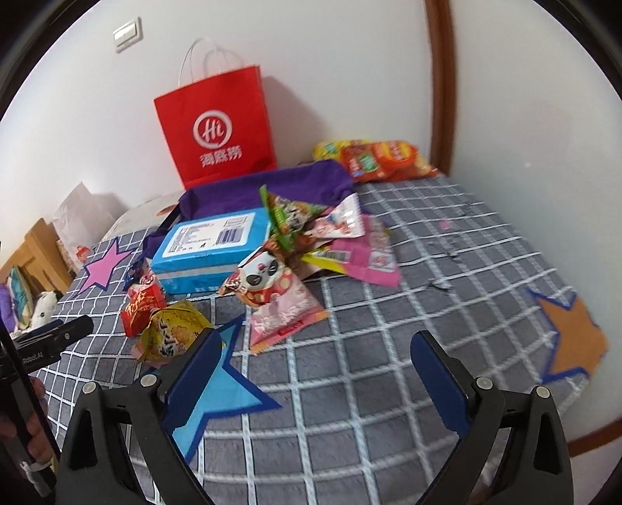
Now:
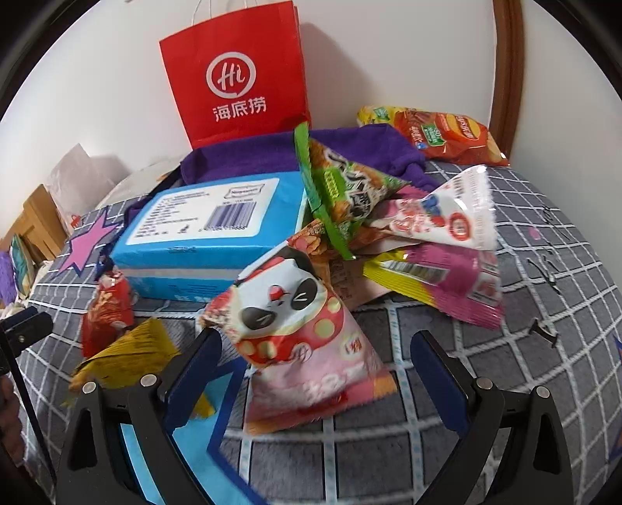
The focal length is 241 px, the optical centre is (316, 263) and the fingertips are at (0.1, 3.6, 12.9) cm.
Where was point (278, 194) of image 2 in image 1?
[255, 222]
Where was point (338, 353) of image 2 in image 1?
[293, 295]
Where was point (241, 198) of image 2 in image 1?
[234, 226]
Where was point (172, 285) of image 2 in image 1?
[195, 280]
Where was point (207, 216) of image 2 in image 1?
[216, 237]
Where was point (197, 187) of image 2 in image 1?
[203, 220]
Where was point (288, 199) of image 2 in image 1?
[260, 224]
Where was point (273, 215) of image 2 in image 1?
[253, 233]
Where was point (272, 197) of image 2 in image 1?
[252, 223]
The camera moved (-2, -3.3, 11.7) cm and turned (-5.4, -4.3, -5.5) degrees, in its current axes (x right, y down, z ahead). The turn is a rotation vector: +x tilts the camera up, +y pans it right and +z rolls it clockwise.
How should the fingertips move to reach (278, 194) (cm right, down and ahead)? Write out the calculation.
In image 1: (255, 222)
Lens distortion: small
Corrected for the turn = (255, 222) rotated by (5.4, 4.3, 5.5) degrees = (278, 194)
Shift in x = 278 - 278 = 0 px, too small to triangulate
Estimated depth ~ 14.9 cm
Right of the camera = (x - centre x) * depth / focal length = (278 - 316) * 14.9 / 241 = -2.3 cm
Down from the camera = (y - centre y) * depth / focal length = (194 - 263) * 14.9 / 241 = -4.3 cm
From the fingertips = (right, down, depth) - fingertips = (-2.3, -4.3, 14.9) - (0.1, 3.6, 12.9) = (-2.4, -7.9, 2.0) cm
Between the fingers? no
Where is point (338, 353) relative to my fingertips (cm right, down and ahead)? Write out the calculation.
In image 1: (293, 295)
Lens distortion: small
Corrected for the turn = (293, 295) rotated by (5.4, 4.3, 5.5) degrees = (309, 271)
Shift in y = 271 - 353 = -82 px
Pixels from centre = 271 - 263 = 8 px
Depth = (focal length * move down - pixels from centre * move ahead) / shift = (241 * (-3.3) - 8 * 11.7) / (-82) = (-795.3 - 93.6) / (-82) = -888.9 / (-82) = 10.8 cm
Right of the camera ~ 1.1 cm
Down from the camera ~ 4.3 cm
From the fingertips = (right, down, depth) - fingertips = (1.1, 4.3, 10.8) - (0.1, 3.6, 12.9) = (1.0, 0.7, -2.1) cm
Between the fingers? yes
